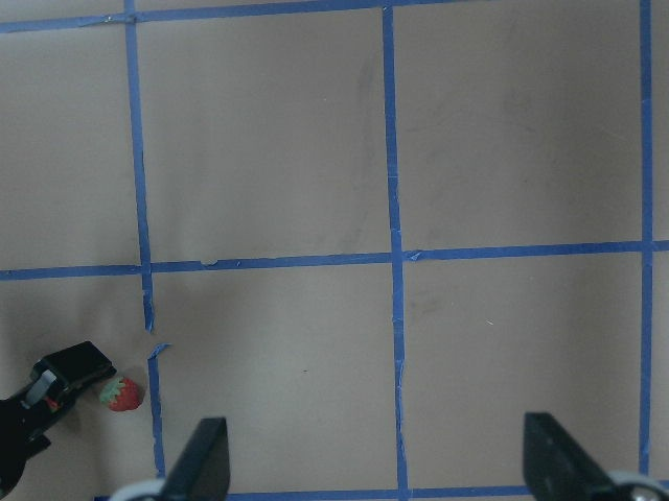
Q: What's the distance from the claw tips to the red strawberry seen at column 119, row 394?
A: Roughly 37.3 centimetres.
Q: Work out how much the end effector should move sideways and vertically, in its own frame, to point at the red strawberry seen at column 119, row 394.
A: Left: 21.9 centimetres / down: 10.6 centimetres.
